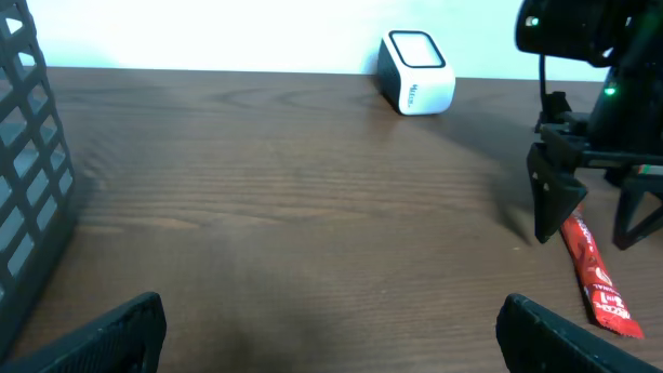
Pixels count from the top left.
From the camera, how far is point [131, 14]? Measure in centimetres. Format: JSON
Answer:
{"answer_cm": 50.6}
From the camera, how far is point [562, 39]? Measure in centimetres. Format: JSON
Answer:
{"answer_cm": 26.0}
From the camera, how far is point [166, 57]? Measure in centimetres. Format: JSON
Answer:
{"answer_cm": 55.2}
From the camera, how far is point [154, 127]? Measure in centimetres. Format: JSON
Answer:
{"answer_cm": 42.4}
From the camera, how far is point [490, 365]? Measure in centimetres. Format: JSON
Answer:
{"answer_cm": 24.2}
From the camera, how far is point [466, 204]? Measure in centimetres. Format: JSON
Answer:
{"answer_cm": 37.5}
